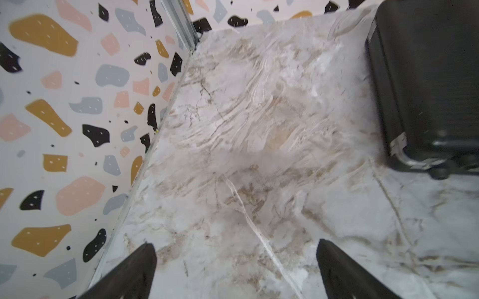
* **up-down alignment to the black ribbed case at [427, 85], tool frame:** Up by 7 cm
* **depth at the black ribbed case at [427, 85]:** 15 cm
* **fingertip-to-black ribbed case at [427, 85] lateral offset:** Right by 18 cm
